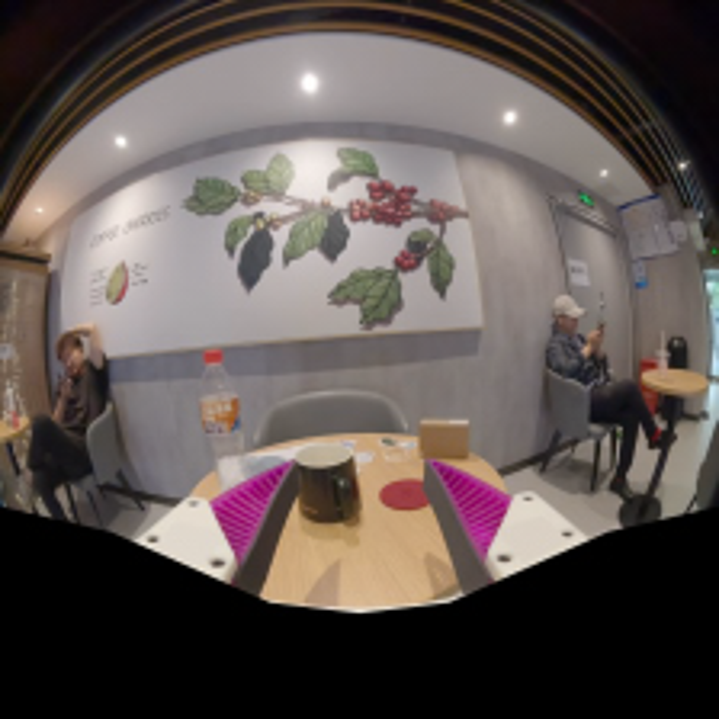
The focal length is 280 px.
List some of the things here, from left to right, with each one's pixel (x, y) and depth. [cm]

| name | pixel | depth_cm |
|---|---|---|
| plastic bottle | [219, 406] | 36.3 |
| coffee plant wall picture | [296, 239] | 134.6 |
| black mug | [329, 483] | 34.2 |
| gray chair | [338, 409] | 130.0 |
| round wooden table | [389, 556] | 26.5 |
| red round coaster | [399, 495] | 40.3 |
| brown cardboard box | [438, 438] | 53.2 |
| white cap | [566, 306] | 151.2 |
| gray chair | [569, 402] | 132.5 |

